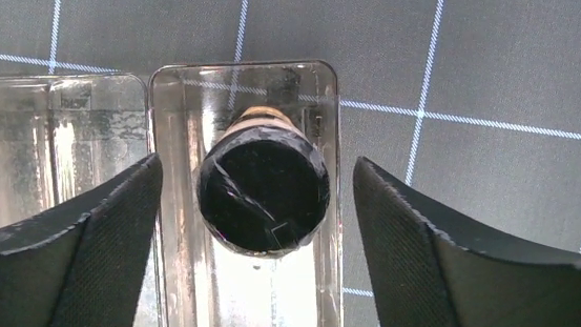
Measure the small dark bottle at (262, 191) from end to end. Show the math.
Physical span ≈ 4.0 cm
Endpoints: (222, 242), (306, 138)
Span in the image = √((306 - 222)² + (242 - 138)²) = 134 px
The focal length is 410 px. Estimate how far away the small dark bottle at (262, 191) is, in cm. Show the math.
Distance from the camera = focal length · physical span / span in the image = 410 · 4.0 / 134 = 12.2 cm
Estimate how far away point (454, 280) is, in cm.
7.1
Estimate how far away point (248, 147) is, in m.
0.12
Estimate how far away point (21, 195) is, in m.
0.24
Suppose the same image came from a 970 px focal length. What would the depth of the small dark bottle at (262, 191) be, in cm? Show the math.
Distance from the camera = focal length · physical span / span in the image = 970 · 4.0 / 134 = 29.0 cm
